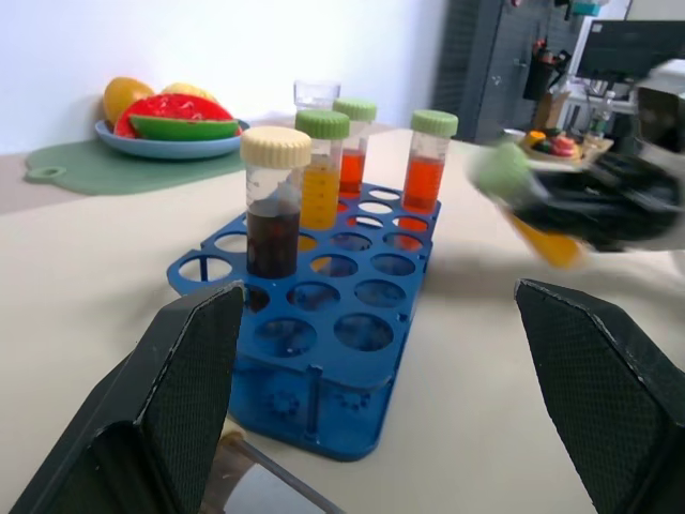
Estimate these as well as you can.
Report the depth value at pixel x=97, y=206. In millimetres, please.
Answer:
about 401 millimetres
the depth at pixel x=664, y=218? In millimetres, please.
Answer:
about 262 millimetres
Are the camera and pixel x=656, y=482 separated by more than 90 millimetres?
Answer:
no
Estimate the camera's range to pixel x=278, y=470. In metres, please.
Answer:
about 0.151 metres
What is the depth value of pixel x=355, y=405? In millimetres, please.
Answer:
about 210 millimetres
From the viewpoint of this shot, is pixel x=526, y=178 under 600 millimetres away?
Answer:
yes
